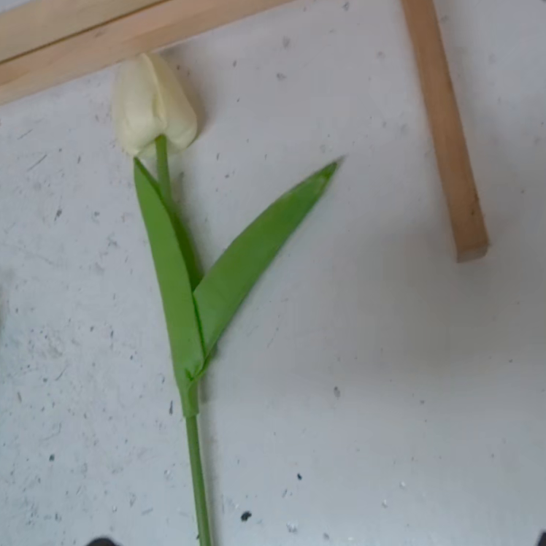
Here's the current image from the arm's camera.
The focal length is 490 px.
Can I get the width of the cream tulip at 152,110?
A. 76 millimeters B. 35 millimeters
B
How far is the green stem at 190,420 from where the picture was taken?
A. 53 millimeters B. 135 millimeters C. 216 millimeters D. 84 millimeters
C
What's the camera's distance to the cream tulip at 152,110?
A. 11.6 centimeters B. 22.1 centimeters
B
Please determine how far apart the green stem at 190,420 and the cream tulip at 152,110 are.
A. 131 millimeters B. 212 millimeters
A
